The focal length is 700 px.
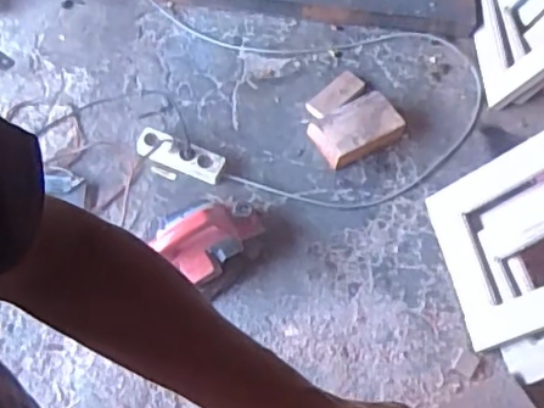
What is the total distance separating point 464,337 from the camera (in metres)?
1.429

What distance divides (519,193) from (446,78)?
0.424 meters

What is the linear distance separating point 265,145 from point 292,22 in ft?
1.264

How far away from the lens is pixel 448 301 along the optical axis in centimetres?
146.8

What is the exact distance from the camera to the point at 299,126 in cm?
163.0

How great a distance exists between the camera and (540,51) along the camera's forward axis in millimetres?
1665

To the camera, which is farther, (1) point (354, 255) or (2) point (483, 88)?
(2) point (483, 88)

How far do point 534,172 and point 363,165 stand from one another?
0.361 meters

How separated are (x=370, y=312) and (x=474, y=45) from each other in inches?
30.86

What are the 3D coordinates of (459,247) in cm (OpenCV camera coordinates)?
(39.2, 9.2, 149.7)

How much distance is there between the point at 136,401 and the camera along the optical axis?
4.339 feet

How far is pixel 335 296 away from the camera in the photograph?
145.9 centimetres

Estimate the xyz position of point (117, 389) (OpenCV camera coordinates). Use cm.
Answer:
(-29.5, 35.4, 132.8)

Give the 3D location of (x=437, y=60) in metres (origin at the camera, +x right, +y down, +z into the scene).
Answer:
(0.413, -0.359, 1.782)

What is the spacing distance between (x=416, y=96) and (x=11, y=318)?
3.500 feet

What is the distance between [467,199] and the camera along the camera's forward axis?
4.972ft

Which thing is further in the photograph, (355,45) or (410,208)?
(355,45)

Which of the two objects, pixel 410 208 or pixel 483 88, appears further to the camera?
pixel 483 88

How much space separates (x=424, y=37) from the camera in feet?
5.931

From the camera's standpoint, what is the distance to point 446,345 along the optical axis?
4.671 ft

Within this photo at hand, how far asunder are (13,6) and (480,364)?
136.5 centimetres
